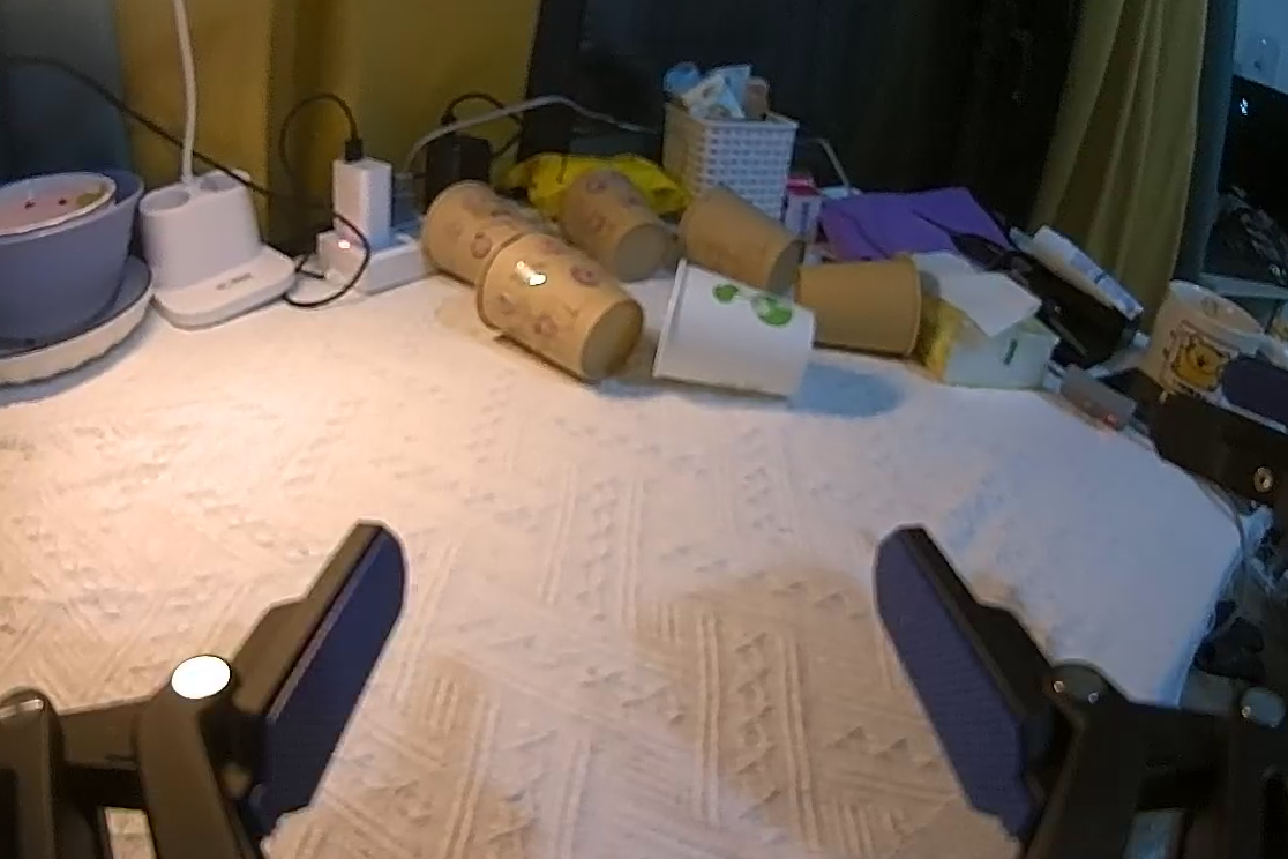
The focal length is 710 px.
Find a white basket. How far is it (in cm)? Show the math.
Position in the image: (744, 159)
Edges: (663, 149), (790, 169)
Apparent span = sqrt((790 - 663)**2 + (169 - 149)**2) = 129 px
True span ~ 12.2 cm
Distance from the camera = focal length * true span / apparent span = 710 * 12.2 / 129 = 67.1 cm
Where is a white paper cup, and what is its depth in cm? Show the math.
Position in the image: (726, 331)
Edges: (665, 317), (809, 355)
Apparent span = sqrt((809 - 665)**2 + (355 - 317)**2) = 149 px
True span ~ 8.5 cm
Distance from the camera = focal length * true span / apparent span = 710 * 8.5 / 149 = 40.5 cm
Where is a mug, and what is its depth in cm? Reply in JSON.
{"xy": [1200, 331], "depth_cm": 41.9}
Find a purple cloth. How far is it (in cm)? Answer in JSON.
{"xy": [867, 228], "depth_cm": 64.3}
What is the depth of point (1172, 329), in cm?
44.8
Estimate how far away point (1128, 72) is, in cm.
92.3
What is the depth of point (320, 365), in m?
0.40
